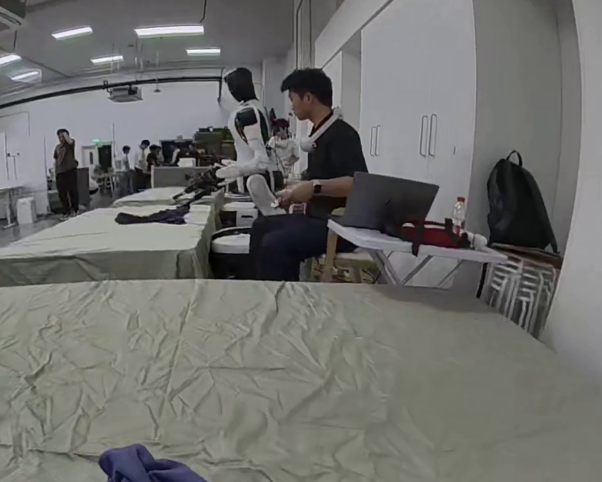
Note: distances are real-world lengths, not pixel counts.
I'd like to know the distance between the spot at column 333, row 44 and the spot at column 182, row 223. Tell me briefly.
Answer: It's about 3.45 m.
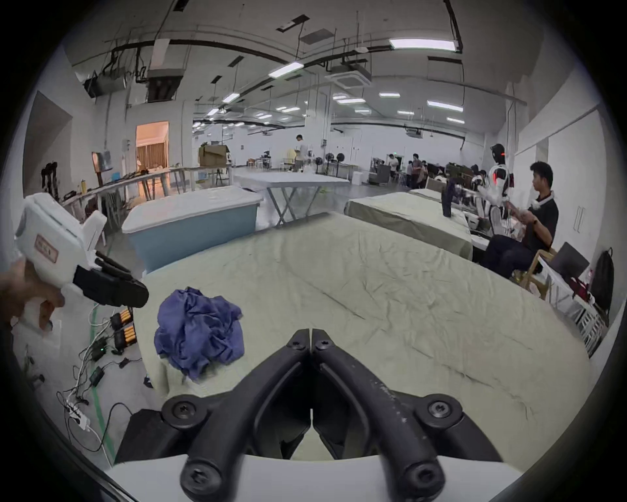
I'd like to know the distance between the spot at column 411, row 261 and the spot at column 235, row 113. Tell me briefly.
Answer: It's about 9.96 m.
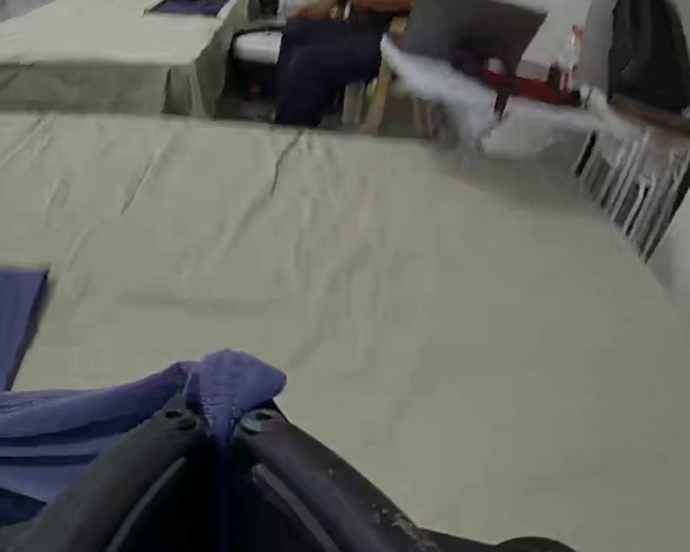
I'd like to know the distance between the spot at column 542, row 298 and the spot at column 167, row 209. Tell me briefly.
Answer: It's about 0.58 m.
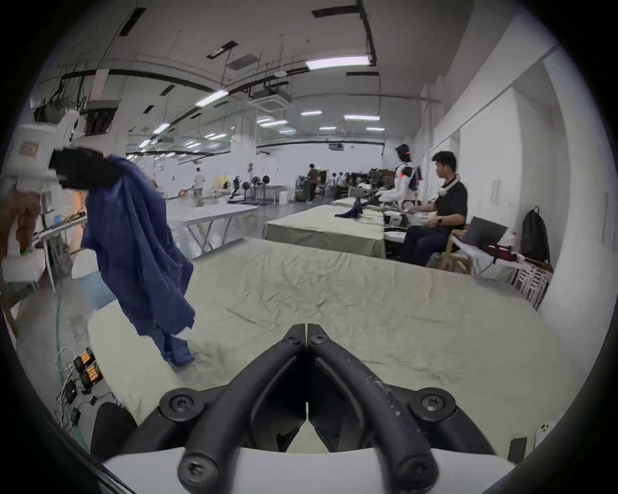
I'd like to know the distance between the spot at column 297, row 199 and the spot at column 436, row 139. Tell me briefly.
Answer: It's about 5.52 m.
